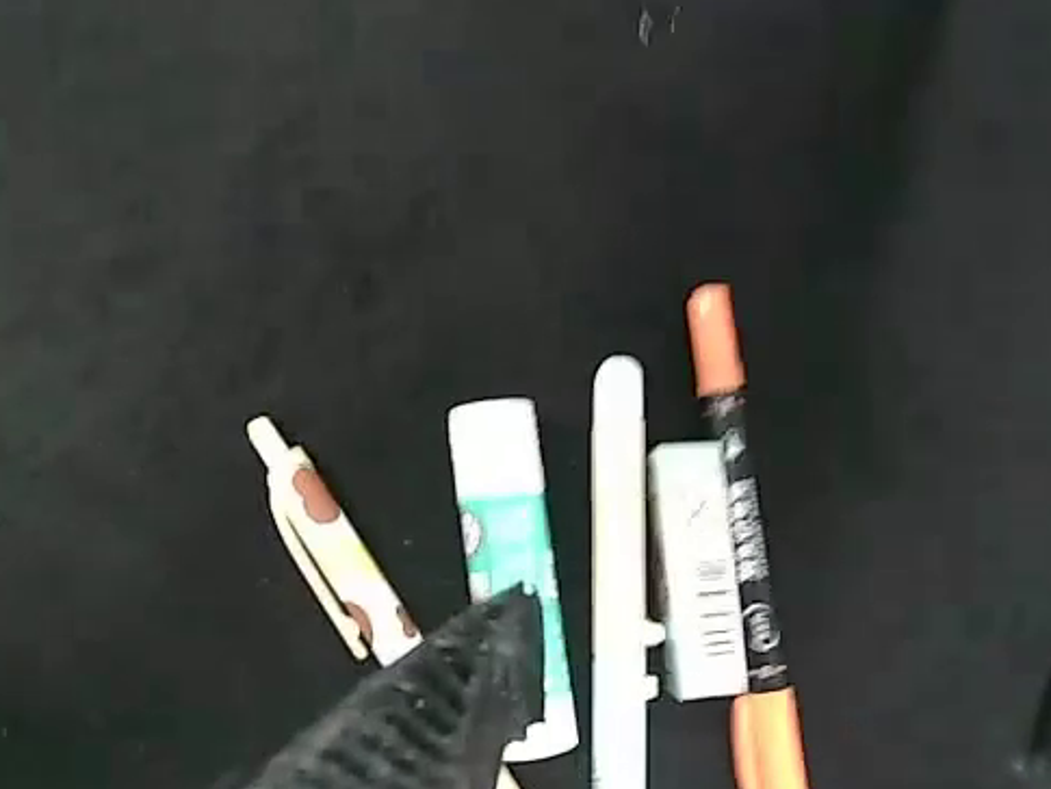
### What would the stationery measure tip to tip?
0.061 m

### What width must the gripper clear to close on the stationery?
0.017 m

### Estimate the distance from the camera to the stationery.
0.235 m

